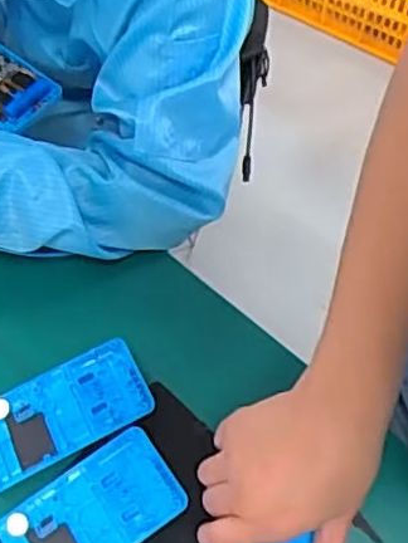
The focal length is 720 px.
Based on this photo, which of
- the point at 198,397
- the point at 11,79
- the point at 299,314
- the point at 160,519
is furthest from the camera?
the point at 299,314

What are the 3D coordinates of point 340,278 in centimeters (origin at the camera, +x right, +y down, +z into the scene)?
(7.9, 0.4, 43.0)

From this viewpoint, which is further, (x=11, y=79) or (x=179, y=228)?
(x=11, y=79)

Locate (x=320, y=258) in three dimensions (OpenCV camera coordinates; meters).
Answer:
(0.232, -0.028, 1.469)

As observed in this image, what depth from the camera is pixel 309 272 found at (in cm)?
145.9

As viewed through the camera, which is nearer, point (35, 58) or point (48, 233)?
point (48, 233)

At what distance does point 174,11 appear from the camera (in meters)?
0.553

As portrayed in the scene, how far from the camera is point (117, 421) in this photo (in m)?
0.547

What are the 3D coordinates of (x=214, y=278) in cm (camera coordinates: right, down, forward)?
(2.0, 1.3, 142.6)

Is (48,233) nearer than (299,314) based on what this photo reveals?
Yes

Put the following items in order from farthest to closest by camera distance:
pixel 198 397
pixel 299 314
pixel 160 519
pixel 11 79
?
pixel 299 314 > pixel 11 79 > pixel 198 397 > pixel 160 519

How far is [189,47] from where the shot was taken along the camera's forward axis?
57.6 cm

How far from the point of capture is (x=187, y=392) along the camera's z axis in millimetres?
577

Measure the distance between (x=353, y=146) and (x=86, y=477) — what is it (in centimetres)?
112.0

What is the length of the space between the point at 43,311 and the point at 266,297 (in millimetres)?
891

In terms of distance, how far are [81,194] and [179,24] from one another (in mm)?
155

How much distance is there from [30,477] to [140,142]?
10.45 inches

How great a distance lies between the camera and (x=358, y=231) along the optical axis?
0.423m

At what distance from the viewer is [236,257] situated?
1.450 metres

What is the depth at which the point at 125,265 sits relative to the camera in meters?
0.613

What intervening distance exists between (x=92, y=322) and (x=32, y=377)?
6.5 cm

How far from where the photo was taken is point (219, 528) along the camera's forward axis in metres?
0.460

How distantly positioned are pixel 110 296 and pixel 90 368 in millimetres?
65
